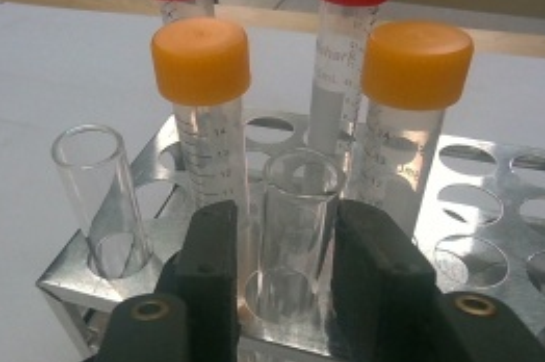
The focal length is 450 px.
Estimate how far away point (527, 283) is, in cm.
11.3
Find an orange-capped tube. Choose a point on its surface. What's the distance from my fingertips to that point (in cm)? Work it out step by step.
Where the fingertips would meet: at (288, 269), depth ≈ 11.2 cm
Orange-capped tube: at (417, 53), depth ≈ 8.4 cm
Ahead = object depth − fingertip depth = 8.4 − 11.2 = -2.8 cm
Right of the fingertips ≈ 2.2 cm
Down from the fingertips ≈ -4.2 cm
Distance = √(ahead² + right² + down²) = √((-2.8)² + 2.2² + (-4.2)²) = 5.5 cm
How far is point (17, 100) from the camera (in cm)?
33.5
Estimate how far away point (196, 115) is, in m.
0.10
